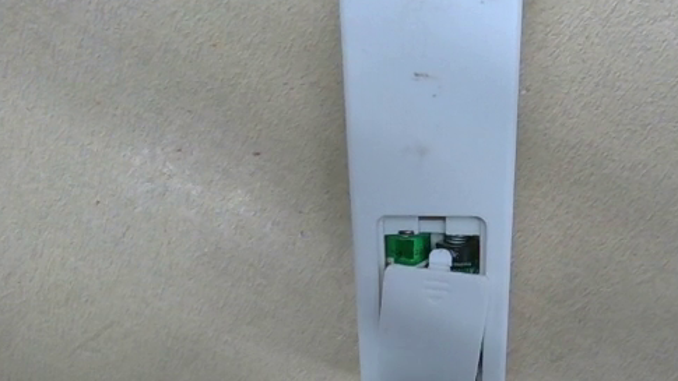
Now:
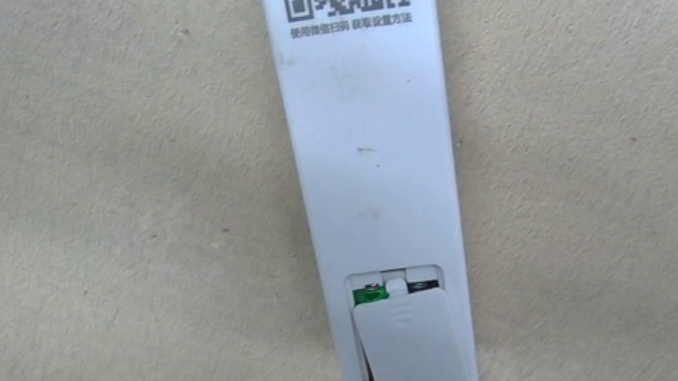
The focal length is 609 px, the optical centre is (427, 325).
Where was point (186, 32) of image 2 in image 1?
out of view
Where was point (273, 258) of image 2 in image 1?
[303, 192]
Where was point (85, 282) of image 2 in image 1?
[99, 191]
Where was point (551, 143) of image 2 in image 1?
[625, 104]
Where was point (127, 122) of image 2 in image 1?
[167, 18]
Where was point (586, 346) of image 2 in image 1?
[626, 337]
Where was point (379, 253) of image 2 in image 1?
[420, 196]
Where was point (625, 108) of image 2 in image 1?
out of view
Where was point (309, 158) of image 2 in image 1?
[361, 75]
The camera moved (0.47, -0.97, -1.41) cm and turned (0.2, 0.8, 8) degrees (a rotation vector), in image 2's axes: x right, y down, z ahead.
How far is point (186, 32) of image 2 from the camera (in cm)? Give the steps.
Same point in image 1: out of view, so can't triangulate
Depth by eye ≈ 14.3 cm
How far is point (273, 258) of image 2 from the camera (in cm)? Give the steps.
Same point in image 1: (303, 192)
Lens distortion: small
Corrected for the turn = (303, 192) rotated by (-0.2, -0.8, -8) degrees = (277, 213)
Shift in y = 213 − 258 = -45 px
Pixels from centre = 213 − 325 = -112 px
Depth = (focal length × move down − pixels from centre × move ahead) ÷ shift = (609 × (-0.97) − (-112) × (-1.41)) ÷ (-45) = (-590.73 − 157.92) ÷ (-45) = -748.65 ÷ (-45) = 16.6 cm
